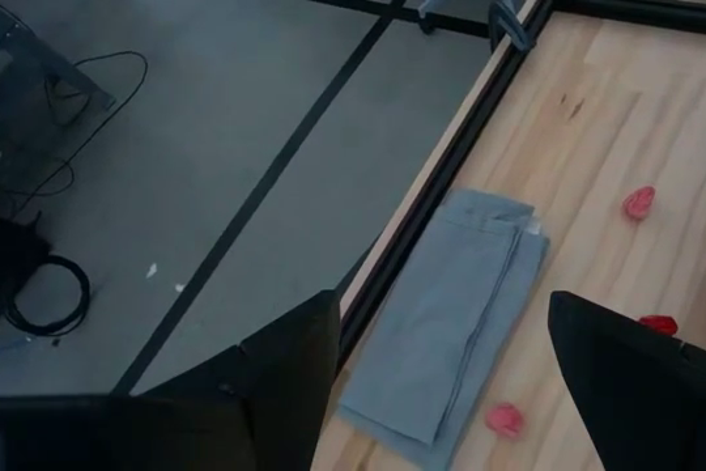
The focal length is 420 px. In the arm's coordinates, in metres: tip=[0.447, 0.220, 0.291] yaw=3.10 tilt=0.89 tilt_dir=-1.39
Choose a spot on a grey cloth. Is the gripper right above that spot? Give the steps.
Grey cloth: at (451, 309)
Where the gripper would land: (509, 422)
Error right in the picture ≈ -0.041 m
Error up in the picture ≈ 0.098 m
Picture right, in the arm's axes = (cos(yaw), sin(yaw)) = (cos(3.10), sin(3.10)) = (-0.999, 0.042)
Picture up, in the arm's axes = (-sin(yaw), cos(yaw)) = (-0.042, -0.999)
Move = error right * picture right + error up * picture up = -0.041 * (-0.999, 0.042) + 0.098 * (-0.042, -0.999) = (0.037, -0.100) m
Goal = tip + move = (0.447, 0.220) + (0.037, -0.100) = (0.484, 0.120) m
Distance to move = sqrt(0.037^2 + (-0.100)^2) = 0.107 m
Lined up (within 0.02 m)? 0.107 >= 0.02, so no
